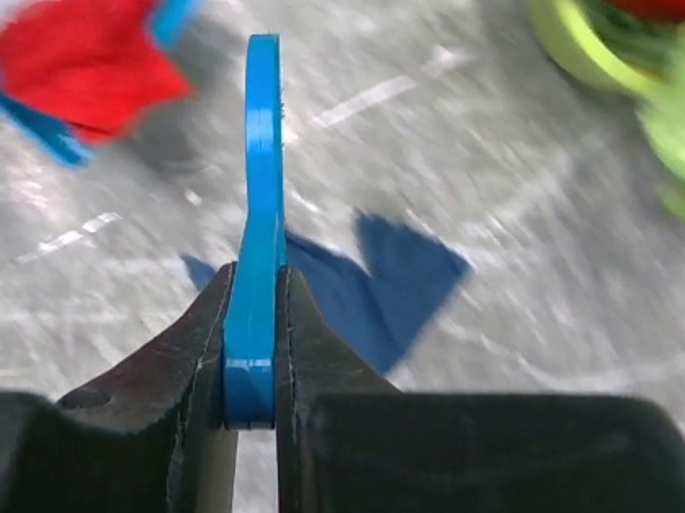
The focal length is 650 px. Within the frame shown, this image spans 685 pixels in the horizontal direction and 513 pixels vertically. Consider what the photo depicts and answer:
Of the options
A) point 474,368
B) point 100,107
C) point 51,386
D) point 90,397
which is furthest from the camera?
point 474,368

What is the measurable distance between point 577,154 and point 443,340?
130 millimetres

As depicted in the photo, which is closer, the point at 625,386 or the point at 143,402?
the point at 143,402

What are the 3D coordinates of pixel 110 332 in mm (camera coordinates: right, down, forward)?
(-126, 41, 344)

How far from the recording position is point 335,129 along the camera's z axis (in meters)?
0.354

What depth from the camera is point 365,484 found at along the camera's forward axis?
31 millimetres

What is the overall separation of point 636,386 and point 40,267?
339 mm

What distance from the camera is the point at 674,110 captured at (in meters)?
0.255

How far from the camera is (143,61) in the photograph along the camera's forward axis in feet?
0.798

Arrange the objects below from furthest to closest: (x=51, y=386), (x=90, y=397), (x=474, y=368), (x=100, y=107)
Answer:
1. (x=474, y=368)
2. (x=51, y=386)
3. (x=100, y=107)
4. (x=90, y=397)

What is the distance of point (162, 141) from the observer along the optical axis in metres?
0.342

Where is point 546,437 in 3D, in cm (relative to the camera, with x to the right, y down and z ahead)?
(1.0, 0.9, 3.3)

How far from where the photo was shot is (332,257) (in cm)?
35.6

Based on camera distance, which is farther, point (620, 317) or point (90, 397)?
point (620, 317)

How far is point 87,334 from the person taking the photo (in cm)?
34.2

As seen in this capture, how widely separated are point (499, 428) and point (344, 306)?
32.5 centimetres

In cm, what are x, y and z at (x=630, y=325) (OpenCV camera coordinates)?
(16.1, 3.8, 38.2)

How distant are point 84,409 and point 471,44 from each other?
1.113ft

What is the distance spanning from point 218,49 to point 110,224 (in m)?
0.113

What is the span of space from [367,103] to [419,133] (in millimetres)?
34

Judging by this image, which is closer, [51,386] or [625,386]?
[51,386]

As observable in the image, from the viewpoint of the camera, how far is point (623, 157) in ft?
1.234

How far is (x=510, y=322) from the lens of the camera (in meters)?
0.372
